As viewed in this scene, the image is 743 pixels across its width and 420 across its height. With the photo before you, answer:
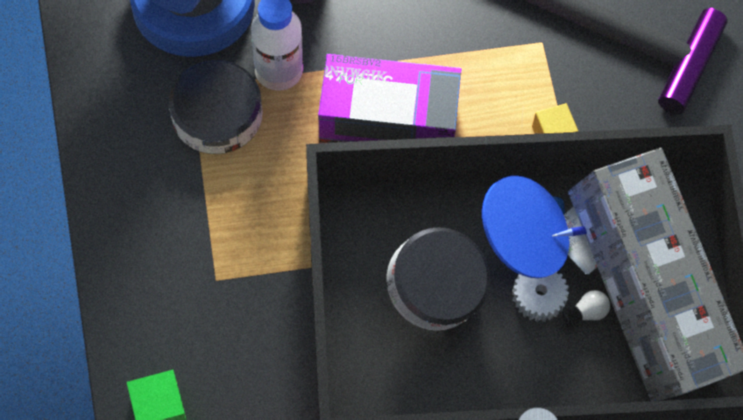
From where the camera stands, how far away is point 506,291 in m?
1.378

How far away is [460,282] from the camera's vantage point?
1310 mm

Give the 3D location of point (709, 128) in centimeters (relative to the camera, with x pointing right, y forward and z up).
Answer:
(30.1, 137.0, 7.3)

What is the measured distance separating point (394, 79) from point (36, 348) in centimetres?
102.8

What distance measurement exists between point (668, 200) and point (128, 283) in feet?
1.577

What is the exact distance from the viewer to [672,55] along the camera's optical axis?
146.3 cm

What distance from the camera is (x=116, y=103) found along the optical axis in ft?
4.763

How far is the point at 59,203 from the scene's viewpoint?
232.3 centimetres

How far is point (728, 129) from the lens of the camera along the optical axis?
1370 mm

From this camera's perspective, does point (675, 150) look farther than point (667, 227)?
Yes

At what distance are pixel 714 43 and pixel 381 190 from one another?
1.159ft

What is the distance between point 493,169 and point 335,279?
0.178 m

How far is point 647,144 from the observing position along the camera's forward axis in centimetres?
138.0

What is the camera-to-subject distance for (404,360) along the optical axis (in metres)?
1.349

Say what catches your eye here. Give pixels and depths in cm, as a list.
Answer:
- bulb (588, 308): 134.9 cm
- coaster (525, 227): 133.6 cm

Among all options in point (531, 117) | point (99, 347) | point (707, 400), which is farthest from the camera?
point (531, 117)

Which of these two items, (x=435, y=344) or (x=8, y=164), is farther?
(x=8, y=164)

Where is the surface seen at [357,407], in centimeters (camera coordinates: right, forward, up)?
(-1.3, 133.0, -17.1)
